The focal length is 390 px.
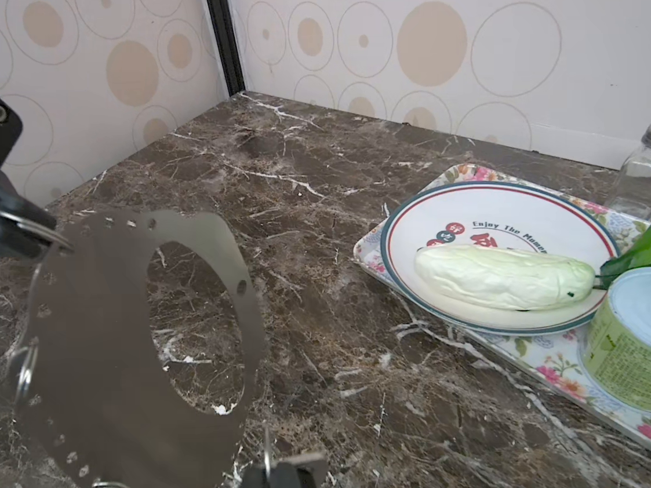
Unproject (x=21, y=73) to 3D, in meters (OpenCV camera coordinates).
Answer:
(-0.468, -0.245, 0.549)

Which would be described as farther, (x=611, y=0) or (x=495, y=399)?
(x=611, y=0)

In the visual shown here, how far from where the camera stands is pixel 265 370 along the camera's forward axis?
0.340m

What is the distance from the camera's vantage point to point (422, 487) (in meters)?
0.269

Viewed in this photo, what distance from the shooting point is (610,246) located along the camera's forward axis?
0.382m

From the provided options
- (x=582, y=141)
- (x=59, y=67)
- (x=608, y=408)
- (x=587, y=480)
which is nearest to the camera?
(x=587, y=480)

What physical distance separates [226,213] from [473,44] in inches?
15.46

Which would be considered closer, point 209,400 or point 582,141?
point 209,400

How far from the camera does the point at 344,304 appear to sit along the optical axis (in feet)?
1.281

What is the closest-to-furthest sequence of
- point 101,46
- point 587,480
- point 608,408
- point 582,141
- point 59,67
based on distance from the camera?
point 587,480, point 608,408, point 582,141, point 59,67, point 101,46

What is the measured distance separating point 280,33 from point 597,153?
0.535 meters

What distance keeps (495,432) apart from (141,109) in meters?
0.745

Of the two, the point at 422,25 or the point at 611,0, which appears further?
the point at 422,25

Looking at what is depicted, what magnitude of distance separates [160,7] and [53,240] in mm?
758

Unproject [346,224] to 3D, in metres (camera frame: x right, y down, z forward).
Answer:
(0.022, -0.021, 0.479)

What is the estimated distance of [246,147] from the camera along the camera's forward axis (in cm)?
64.9

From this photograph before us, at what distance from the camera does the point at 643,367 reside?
0.278m

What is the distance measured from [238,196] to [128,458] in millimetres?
443

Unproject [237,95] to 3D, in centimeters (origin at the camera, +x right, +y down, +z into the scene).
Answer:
(-19.1, -29.0, 82.0)

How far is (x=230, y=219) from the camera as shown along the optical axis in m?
0.507

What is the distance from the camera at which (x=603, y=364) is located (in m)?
0.303

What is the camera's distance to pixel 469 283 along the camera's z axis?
1.126ft

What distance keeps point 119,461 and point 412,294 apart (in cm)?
27.7
